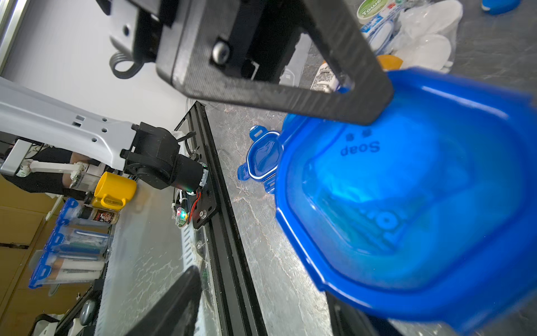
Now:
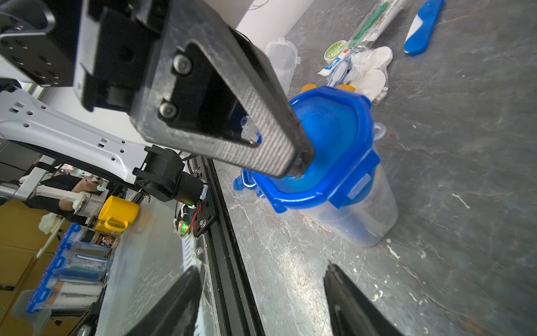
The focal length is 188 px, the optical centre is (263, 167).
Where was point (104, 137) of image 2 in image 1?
[79, 114]
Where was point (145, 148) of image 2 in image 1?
[132, 126]
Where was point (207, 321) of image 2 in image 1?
[209, 326]
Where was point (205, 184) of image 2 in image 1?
[205, 168]
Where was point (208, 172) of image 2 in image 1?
[209, 154]
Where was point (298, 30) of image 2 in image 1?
out of view
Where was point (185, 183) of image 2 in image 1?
[182, 167]
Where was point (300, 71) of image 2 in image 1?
hidden
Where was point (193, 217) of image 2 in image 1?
[192, 205]
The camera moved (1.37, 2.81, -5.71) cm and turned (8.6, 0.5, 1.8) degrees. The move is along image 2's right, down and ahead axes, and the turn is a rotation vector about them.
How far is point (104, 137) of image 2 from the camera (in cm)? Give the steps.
Match in image 1: (79, 114)
Lens distortion: small
With the camera's turn undone = (79, 114) rotated by (-8.6, -0.5, -1.8) degrees = (80, 149)
Shift in x = 80 − 104 = -24 px
Pixels from centre = 80 − 263 = -183 px
Depth = (focal length × move right − pixels from centre × move ahead) / shift = (188 × 1.37 − (-183) × (-5.71)) / (-24) = (257.56 − 1044.93) / (-24) = -787.37 / (-24) = 32.8 cm
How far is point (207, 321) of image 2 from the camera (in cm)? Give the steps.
Match in image 1: (209, 326)
Lens distortion: small, but non-square pixels can throw off triangulation
Depth ≈ 28.5 cm
